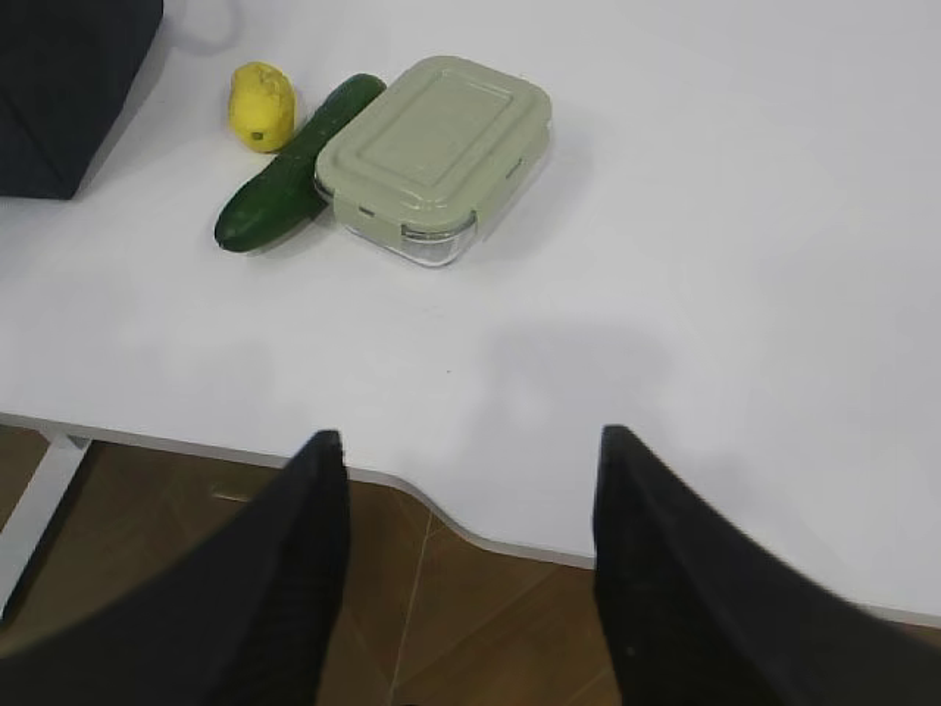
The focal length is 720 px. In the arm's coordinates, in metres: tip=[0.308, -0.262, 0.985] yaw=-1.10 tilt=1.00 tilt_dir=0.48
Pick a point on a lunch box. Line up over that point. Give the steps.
Lunch box: at (437, 156)
Spot straight below the gripper: (464, 671)
Gap right in the image ≈ -0.014 m
Gap up in the image ≈ 0.259 m
Image right, in the arm's axes = (cos(yaw), sin(yaw)) = (cos(-1.10), sin(-1.10)) = (0.454, -0.891)
Image up, in the arm's axes = (-sin(yaw), cos(yaw)) = (0.891, 0.454)
Move = gap right × image right + gap up × image up = -0.014 × (0.454, -0.891) + 0.259 × (0.891, 0.454) = (0.224, 0.130) m
Goal = tip + move = (0.308, -0.262) + (0.224, 0.130) = (0.532, -0.132) m
Length of the move = √(0.224² + 0.130²) = 0.259 m
Already lined up (within 0.02 m)? 0.259 ≥ 0.02, so no
